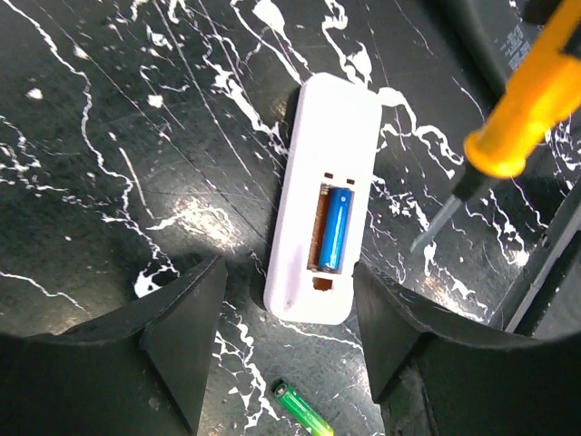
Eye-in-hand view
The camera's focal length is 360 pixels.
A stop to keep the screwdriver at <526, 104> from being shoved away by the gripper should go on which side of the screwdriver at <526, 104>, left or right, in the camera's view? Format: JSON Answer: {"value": "right"}
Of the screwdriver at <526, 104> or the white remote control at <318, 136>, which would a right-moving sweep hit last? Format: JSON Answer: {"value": "the screwdriver"}
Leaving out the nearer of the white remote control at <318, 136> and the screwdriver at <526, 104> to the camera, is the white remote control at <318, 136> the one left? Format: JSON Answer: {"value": "yes"}
